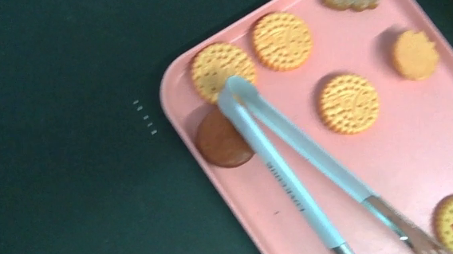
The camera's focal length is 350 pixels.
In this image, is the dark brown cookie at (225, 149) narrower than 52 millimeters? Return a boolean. True
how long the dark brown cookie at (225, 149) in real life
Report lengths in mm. About 40 millimeters.
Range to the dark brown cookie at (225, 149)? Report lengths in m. About 0.240 meters.
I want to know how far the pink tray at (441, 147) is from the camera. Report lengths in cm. About 28.0 centimeters.
